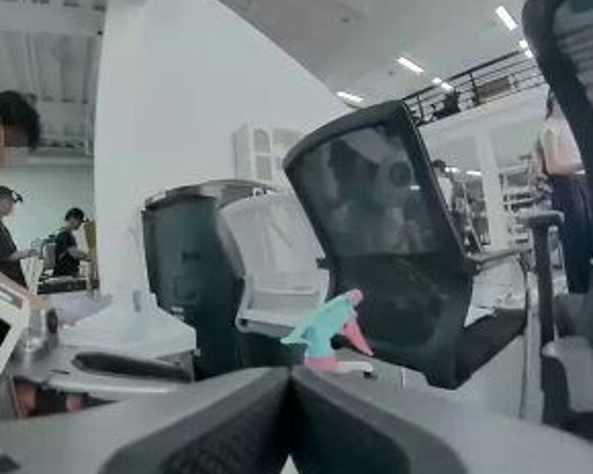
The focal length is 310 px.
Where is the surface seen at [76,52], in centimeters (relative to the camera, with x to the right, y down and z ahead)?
(-202.0, -166.5, 217.5)

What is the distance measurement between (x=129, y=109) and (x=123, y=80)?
0.186m

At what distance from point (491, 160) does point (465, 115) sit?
0.953 metres

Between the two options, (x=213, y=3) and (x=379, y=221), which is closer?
(x=379, y=221)

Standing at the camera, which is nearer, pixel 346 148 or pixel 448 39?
pixel 346 148

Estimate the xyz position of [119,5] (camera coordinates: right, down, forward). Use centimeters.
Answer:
(-113.2, -146.4, 149.4)

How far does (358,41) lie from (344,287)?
269.73 inches

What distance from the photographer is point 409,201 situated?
61.6 cm

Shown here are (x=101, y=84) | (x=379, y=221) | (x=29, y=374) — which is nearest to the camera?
(x=29, y=374)

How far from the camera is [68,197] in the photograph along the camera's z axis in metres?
3.633

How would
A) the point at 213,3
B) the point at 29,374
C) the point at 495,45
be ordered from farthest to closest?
1. the point at 495,45
2. the point at 213,3
3. the point at 29,374

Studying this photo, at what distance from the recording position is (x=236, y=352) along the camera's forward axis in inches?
53.67

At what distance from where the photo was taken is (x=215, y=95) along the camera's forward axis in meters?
2.809

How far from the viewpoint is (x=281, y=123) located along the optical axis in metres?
3.288

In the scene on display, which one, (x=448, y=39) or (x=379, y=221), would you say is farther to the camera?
(x=448, y=39)

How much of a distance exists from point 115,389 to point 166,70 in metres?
3.024

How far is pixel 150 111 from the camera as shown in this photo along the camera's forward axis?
93.76 inches

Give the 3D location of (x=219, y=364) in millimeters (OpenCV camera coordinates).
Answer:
(-355, 601, 1377)

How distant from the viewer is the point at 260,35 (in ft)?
10.529

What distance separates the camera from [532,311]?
0.755 meters

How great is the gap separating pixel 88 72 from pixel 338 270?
128.77 inches

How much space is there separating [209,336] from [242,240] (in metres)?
0.487

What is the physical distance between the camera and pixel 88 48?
7.123ft
